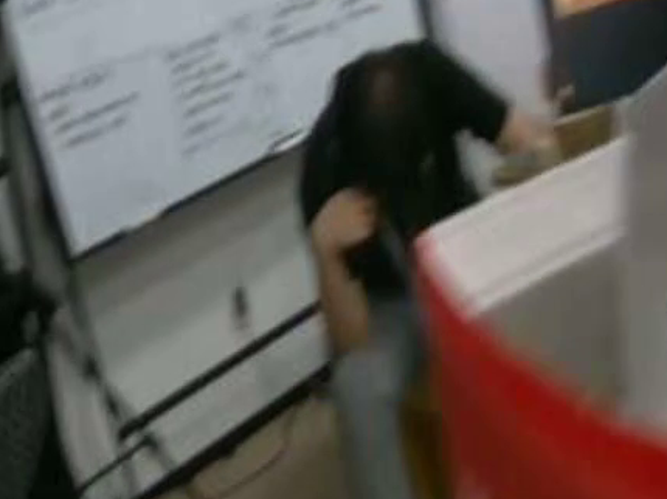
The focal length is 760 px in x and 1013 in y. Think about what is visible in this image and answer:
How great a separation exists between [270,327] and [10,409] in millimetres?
2682

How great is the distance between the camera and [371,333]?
5.781ft

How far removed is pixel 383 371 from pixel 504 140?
1.574 feet

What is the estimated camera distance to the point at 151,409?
8.234 feet

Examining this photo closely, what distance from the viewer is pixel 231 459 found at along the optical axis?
2.647 metres

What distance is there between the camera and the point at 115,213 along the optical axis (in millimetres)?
2240

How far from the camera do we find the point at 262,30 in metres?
2.479

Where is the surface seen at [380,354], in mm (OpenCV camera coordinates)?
(107, 184, 1766)

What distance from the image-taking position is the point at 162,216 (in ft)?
7.652

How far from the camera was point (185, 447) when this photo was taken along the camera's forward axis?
2598 mm

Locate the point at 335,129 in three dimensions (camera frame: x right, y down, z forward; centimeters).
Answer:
(0.2, -21.0, 178.4)

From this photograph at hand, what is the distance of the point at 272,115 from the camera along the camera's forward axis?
8.264 ft

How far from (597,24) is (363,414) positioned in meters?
0.817

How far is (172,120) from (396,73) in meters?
0.865

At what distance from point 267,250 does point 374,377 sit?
1.070 m

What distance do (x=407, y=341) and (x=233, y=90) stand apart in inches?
38.64

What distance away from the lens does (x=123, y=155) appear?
2244 mm

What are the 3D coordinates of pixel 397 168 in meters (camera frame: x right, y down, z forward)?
(0.143, -0.138, 1.745)
